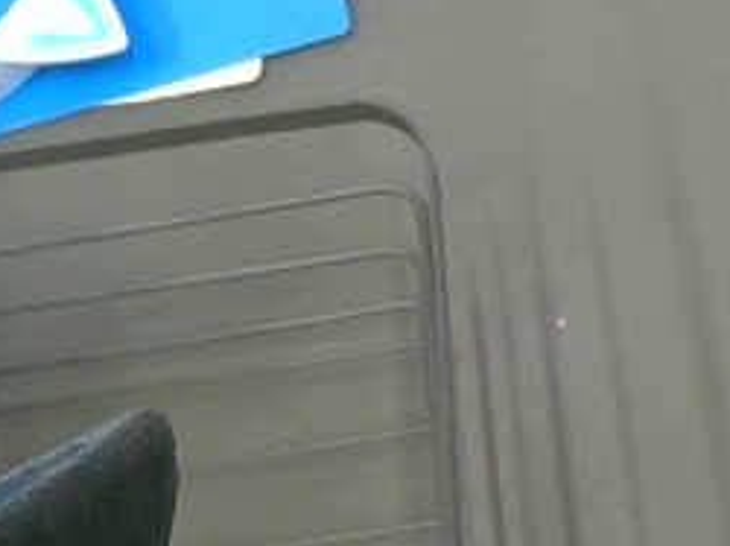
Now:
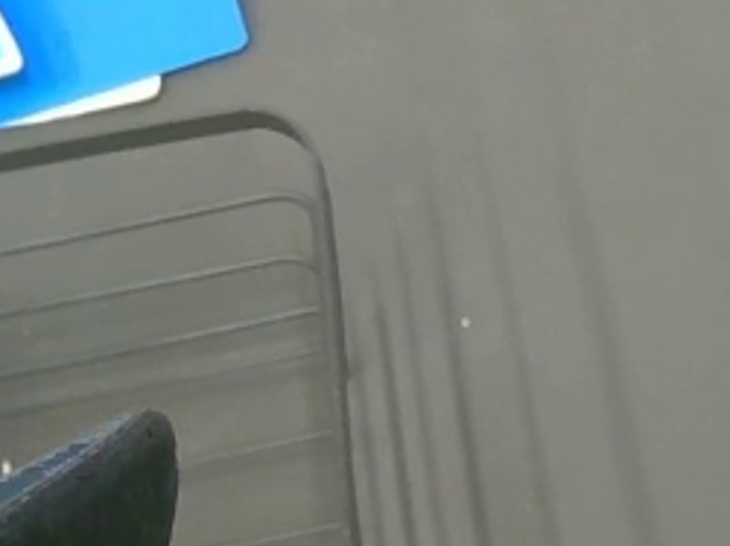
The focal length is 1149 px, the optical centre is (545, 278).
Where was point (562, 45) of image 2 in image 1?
[668, 41]
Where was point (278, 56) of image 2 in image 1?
[380, 44]
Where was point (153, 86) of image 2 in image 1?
[254, 69]
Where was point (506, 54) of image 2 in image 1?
[611, 48]
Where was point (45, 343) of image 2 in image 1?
[141, 323]
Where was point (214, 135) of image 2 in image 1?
[314, 121]
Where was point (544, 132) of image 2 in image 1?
[647, 131]
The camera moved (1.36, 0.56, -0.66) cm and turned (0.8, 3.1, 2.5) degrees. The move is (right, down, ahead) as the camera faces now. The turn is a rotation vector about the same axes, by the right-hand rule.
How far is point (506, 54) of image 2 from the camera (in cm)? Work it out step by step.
In image 1: (611, 48)
Lens distortion: small
With the camera's turn undone = (611, 48) rotated by (-0.8, -3.1, -2.5) degrees = (539, 64)
Shift in x = 539 - 506 = 33 px
Pixels from centre = 539 - 545 = -6 px
Depth = (focal length * move right - pixels from centre * move ahead) / shift = (1149 * 1.36 - (-6) * (-0.66)) / 33 = (1562.64 - 3.96) / 33 = 1558.68 / 33 = 47.2 cm
